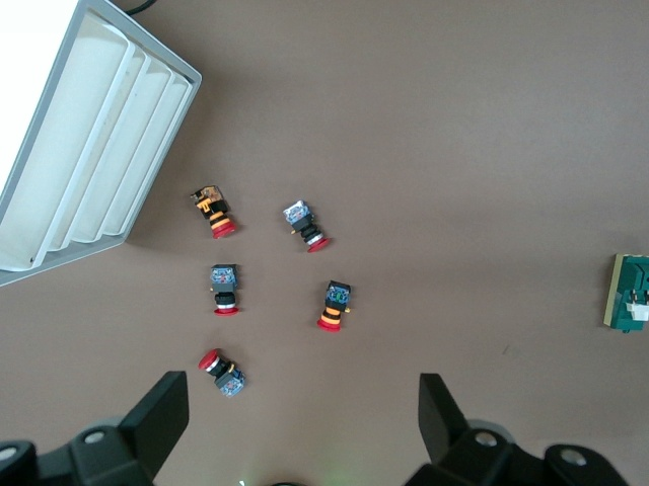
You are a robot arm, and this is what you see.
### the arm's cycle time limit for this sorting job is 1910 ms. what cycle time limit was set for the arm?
the limit is 1910 ms.

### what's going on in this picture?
a robot gripper is over a plain brownish-grey surface with five small red-capped parts scattered on it, a pale ridged bin in one corner and a green part off to the side.

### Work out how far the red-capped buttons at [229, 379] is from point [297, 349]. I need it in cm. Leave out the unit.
12.1

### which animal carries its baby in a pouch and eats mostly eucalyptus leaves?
a koala

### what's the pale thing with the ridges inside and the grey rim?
it looks like a plastic bin or tray with a ribbed inside.

